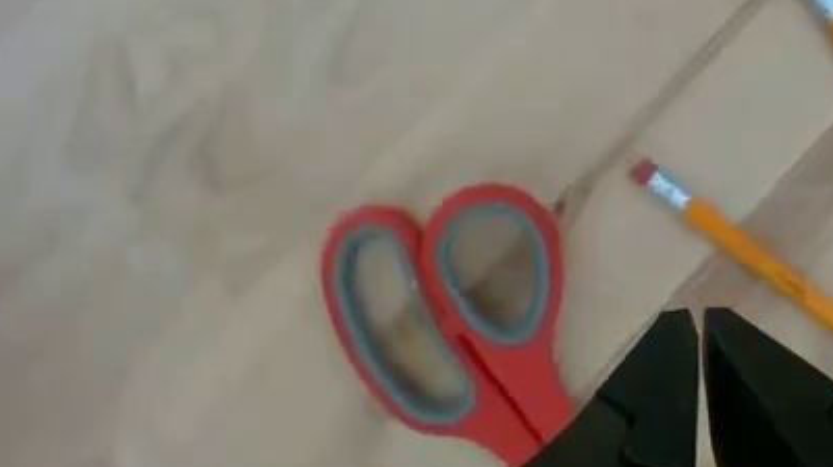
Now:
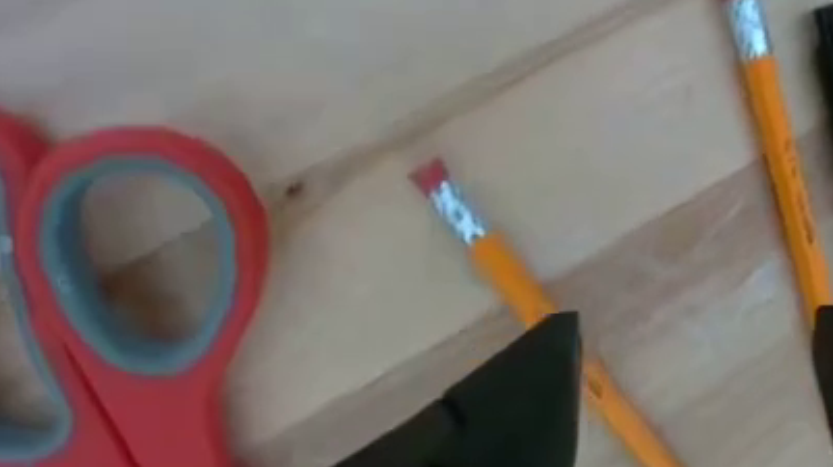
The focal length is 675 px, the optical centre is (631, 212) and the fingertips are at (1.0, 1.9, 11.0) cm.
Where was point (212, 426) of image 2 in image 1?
[557, 375]
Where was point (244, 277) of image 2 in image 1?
[553, 267]
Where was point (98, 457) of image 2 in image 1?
[495, 409]
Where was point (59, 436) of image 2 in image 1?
[470, 399]
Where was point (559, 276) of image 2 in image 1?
[747, 218]
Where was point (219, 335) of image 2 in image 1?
[546, 310]
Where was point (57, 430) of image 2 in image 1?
[468, 396]
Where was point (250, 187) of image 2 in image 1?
[542, 209]
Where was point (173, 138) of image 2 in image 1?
[494, 185]
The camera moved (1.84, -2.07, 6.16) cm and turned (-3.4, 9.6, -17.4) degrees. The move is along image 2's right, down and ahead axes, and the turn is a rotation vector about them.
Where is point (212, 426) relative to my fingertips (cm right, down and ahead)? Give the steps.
Match in image 1: (557, 375)
Lens distortion: small
Corrected for the turn = (557, 375) rotated by (3.4, -9.6, 17.4) degrees = (401, 292)
Disparity in x = 401 - 212 = 189 px
Pixels from centre = 401 - 631 = -230 px
Depth = (focal length × move right - pixels from centre × move ahead) / disparity = (675 × 1.84 - (-230) × 6.16) / 189 = (1242 - (-1416.8)) / 189 = 2658.8 / 189 = 14.1 cm
Right of the camera = (x - centre x) × depth / focal length = (212 - 631) × 14.1 / 675 = -8.8 cm
Down from the camera = (y - centre y) × depth / focal length = (426 - 212) × 14.1 / 675 = 4.5 cm
Offset = (right, down, depth) - fingertips = (-8.8, 4.5, 14.1) - (1.0, 1.9, 11.0) = (-9.8, 2.6, 3.1) cm
Between the fingers? no
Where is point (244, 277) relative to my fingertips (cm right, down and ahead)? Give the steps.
Match in image 1: (553, 267)
Lens distortion: small
Corrected for the turn = (553, 267) rotated by (3.4, -9.6, 17.4) degrees = (430, 184)
Disparity in x = 430 - 244 = 186 px
Pixels from centre = 430 - 631 = -201 px
Depth = (focal length × move right - pixels from centre × move ahead) / disparity = (675 × 1.84 - (-201) × 6.16) / 186 = (1242 - (-1238.16)) / 186 = 2480.16 / 186 = 13.3 cm
Right of the camera = (x - centre x) × depth / focal length = (244 - 631) × 13.3 / 675 = -7.6 cm
Down from the camera = (y - centre y) × depth / focal length = (277 - 212) × 13.3 / 675 = 1.3 cm
Offset = (right, down, depth) - fingertips = (-7.6, 1.3, 13.3) - (1.0, 1.9, 11.0) = (-8.6, -0.6, 2.3) cm
Between the fingers? no
